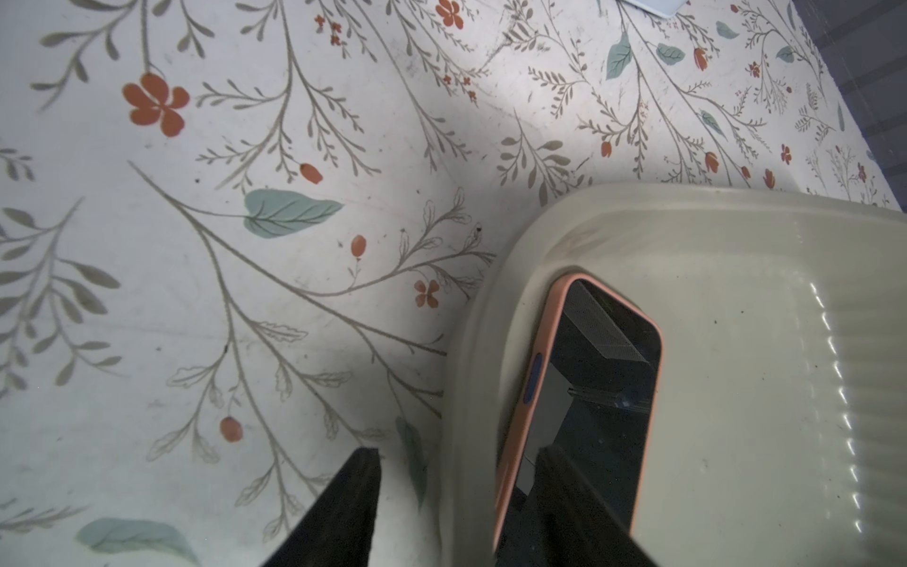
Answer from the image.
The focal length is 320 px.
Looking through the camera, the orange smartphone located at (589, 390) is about 139 mm away.
